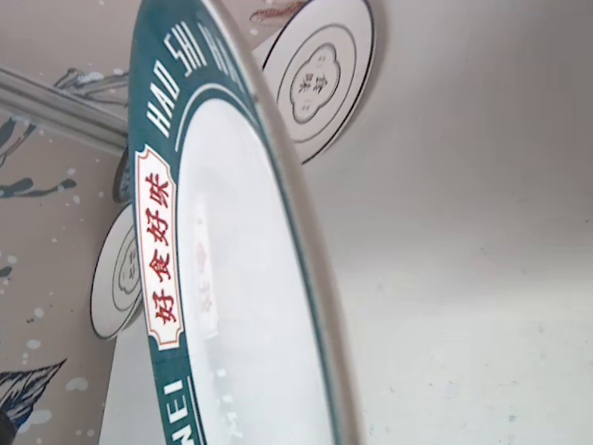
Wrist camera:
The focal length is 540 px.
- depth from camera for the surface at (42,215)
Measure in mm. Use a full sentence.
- Along the camera's viewing axis, the surface at (42,215) is 801 millimeters out.
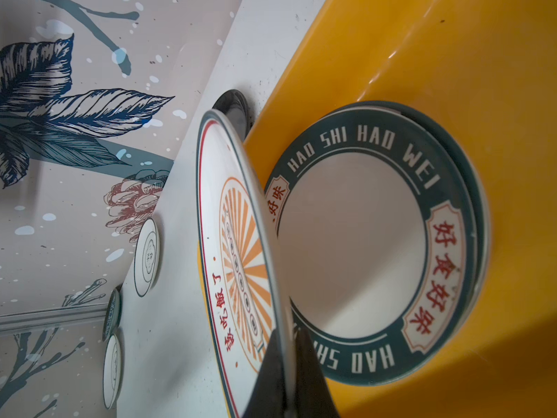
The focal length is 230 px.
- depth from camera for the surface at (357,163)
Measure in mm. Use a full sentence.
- Along the camera's viewing axis, the surface at (357,163) is 169 millimeters out.
